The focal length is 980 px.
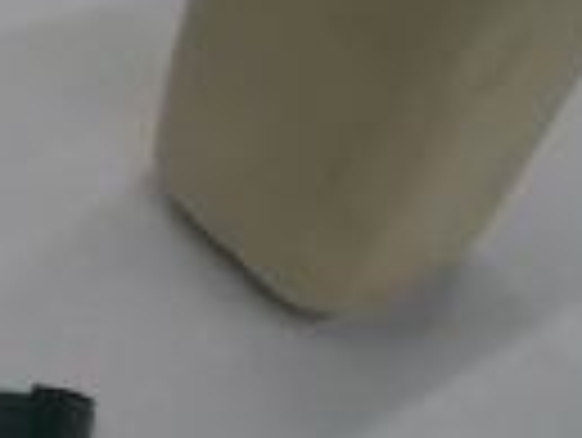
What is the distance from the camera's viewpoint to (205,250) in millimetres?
277

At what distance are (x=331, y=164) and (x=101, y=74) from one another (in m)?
0.122

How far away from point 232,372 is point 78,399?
4.2 cm

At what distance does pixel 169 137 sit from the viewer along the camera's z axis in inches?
10.63

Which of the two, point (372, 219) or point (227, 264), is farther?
point (227, 264)

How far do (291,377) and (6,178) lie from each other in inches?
3.92

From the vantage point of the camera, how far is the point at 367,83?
0.220 metres

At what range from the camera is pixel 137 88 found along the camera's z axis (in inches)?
12.80

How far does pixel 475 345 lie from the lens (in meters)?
0.281

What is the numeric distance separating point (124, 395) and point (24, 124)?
4.14 inches

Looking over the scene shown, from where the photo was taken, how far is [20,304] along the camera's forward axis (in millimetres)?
242

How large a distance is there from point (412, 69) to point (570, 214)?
5.83 inches

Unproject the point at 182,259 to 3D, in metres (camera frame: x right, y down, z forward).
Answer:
(-0.031, 0.011, 0.271)

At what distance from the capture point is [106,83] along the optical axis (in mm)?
322

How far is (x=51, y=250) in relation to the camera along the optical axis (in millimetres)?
259

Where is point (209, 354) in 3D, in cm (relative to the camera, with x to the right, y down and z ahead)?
(-2.1, 3.5, 24.9)

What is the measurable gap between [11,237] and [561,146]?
8.09 inches

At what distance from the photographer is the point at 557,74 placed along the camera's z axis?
0.246 meters

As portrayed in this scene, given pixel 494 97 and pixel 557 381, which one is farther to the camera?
pixel 557 381

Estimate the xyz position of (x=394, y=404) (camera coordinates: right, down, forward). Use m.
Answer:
(0.026, 0.048, 0.255)

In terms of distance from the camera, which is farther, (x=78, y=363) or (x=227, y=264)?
(x=227, y=264)
